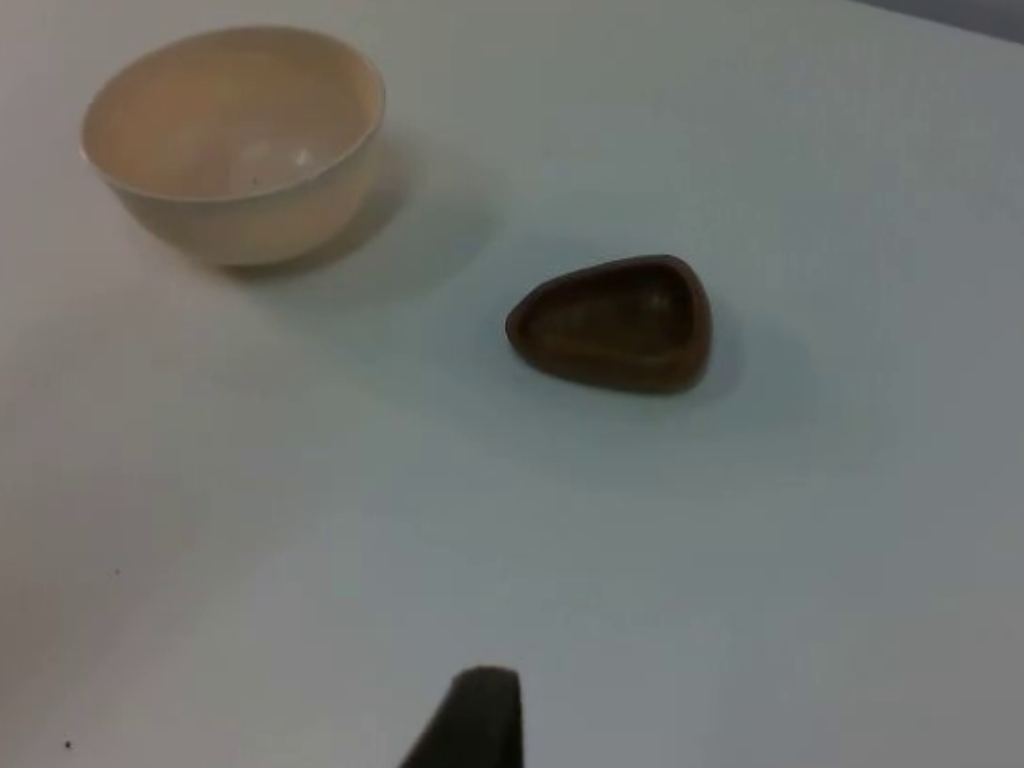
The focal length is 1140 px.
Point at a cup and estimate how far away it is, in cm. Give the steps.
Position in the image: (609, 321)
Edge pixels: (506, 324), (712, 324)
Apparent size = 712 - 506 = 206 px
Real size: about 9.5 cm
Depth = focal length * real size / apparent size = 1140 * 9.5 / 206 = 52.6 cm
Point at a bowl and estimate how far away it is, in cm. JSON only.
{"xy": [236, 141], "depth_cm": 62.8}
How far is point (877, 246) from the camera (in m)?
0.58
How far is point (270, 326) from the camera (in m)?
0.56
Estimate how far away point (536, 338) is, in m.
0.53
